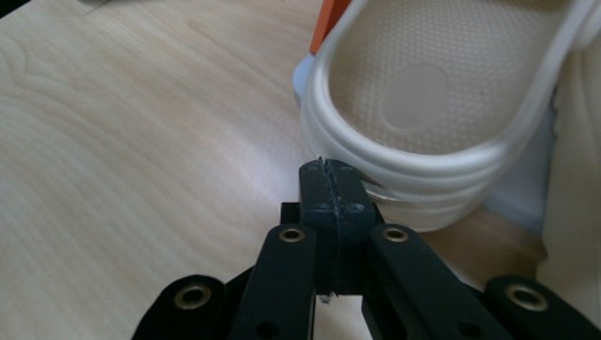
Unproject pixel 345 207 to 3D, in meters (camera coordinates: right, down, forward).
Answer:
(0.012, 0.010, 0.079)

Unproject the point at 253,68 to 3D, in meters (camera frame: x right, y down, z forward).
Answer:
(-0.031, -0.067, 0.204)

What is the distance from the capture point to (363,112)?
0.116 meters

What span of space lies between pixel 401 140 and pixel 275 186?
7.5cm

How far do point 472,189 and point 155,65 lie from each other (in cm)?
21.4

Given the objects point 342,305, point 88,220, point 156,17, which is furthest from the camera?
point 156,17

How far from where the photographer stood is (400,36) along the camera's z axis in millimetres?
136

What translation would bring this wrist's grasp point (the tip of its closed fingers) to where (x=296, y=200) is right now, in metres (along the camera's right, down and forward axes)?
(-0.010, 0.009, 0.042)

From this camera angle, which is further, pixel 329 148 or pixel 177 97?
pixel 177 97

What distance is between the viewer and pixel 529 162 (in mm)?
140

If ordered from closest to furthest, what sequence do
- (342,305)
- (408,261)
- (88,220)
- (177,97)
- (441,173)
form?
(408,261)
(441,173)
(342,305)
(88,220)
(177,97)

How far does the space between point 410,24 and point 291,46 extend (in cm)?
9.4

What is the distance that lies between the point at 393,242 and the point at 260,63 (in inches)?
6.68

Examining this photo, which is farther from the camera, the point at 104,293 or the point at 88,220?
the point at 88,220

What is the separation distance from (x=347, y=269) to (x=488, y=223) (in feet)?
0.305

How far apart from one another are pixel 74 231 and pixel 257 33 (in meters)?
0.169

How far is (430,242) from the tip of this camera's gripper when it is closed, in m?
0.056

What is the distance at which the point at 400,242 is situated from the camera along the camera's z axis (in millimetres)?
70

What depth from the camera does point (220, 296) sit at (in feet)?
0.184

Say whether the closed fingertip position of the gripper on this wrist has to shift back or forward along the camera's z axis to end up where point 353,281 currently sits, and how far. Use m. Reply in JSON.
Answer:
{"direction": "back", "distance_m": 0.031}

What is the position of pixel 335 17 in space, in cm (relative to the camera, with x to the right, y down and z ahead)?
(2.0, -8.7, 17.5)

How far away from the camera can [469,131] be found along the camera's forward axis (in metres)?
0.096

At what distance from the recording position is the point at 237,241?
148 millimetres

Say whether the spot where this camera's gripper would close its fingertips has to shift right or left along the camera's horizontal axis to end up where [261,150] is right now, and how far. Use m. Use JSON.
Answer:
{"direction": "left", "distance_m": 0.030}

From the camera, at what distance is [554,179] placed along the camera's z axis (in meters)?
0.129

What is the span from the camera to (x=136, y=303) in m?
0.140

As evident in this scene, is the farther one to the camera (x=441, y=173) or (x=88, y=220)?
(x=88, y=220)
